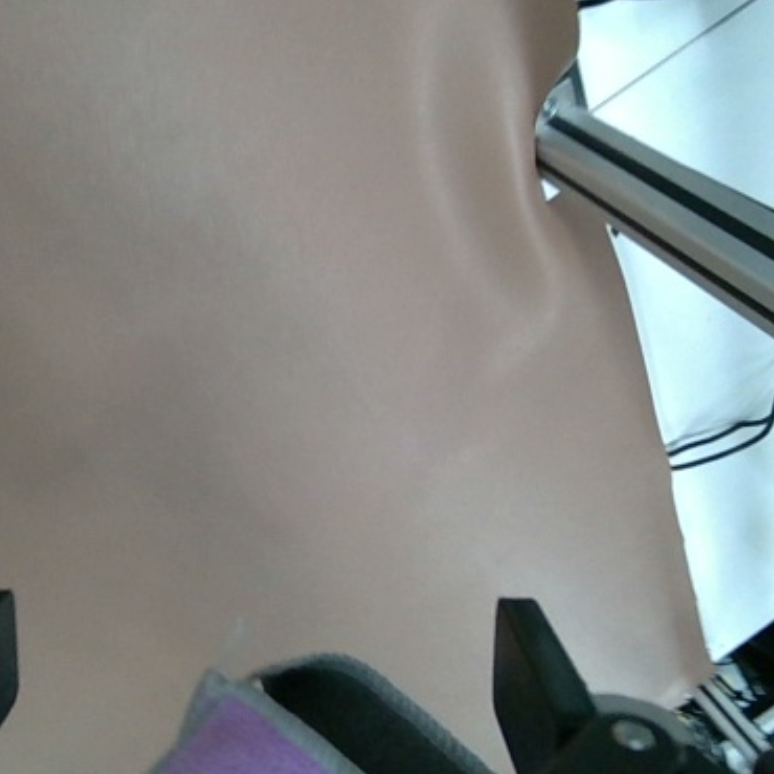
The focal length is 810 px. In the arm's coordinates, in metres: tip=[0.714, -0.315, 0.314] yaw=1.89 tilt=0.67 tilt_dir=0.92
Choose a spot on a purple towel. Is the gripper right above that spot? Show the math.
Purple towel: pixel (247, 766)
Spot straight below the gripper: (18, 125)
Error right in the image ~ -0.006 m, after correcting for the viewing angle (in raw pixels, the point is right of the landing spot)
Error up in the image ~ -0.039 m
Image right, in the arm's axes = (cos(yaw), sin(yaw)) = (cos(1.89), sin(1.89)) = (-0.314, 0.949)
Image up, in the arm's axes = (-sin(yaw), cos(yaw)) = (-0.949, -0.314)
Move = error right * image right + error up * image up = -0.006 * (-0.314, 0.949) + (-0.039) * (-0.949, -0.314) = (0.039, 0.007) m
New position = tip + move = (0.714, -0.315) + (0.039, 0.007) = (0.753, -0.308) m
Distance to move = sqrt(0.039**2 + 0.007**2) = 0.040 m
Lined up (within 0.02 m)? 0.040 >= 0.02, so no
